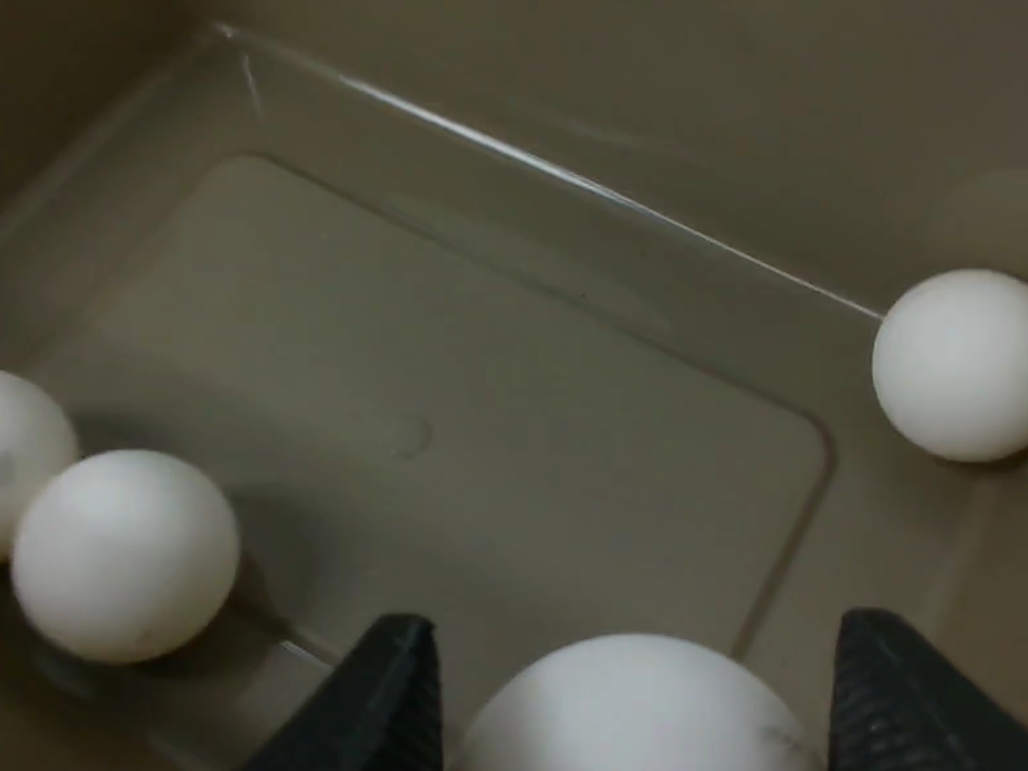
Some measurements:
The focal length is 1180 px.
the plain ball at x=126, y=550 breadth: 3.9 cm
